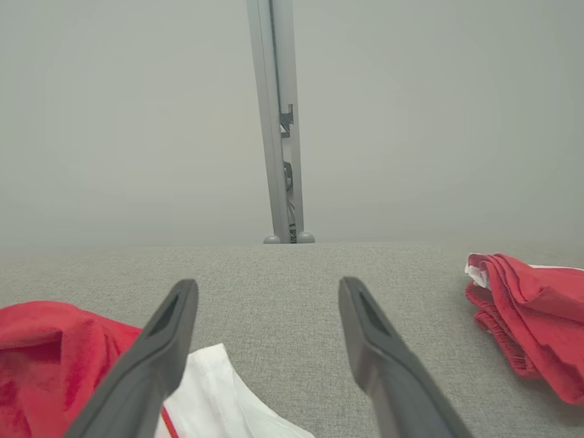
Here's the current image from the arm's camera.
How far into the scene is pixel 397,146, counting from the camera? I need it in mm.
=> approx. 689 millimetres
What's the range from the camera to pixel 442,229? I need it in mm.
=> approx. 745 millimetres
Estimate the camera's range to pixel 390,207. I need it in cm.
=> approx. 73.6 centimetres
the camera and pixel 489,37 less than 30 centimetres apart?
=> no
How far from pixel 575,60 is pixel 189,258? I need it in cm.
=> approx. 67.9 centimetres
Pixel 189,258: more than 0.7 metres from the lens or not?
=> no
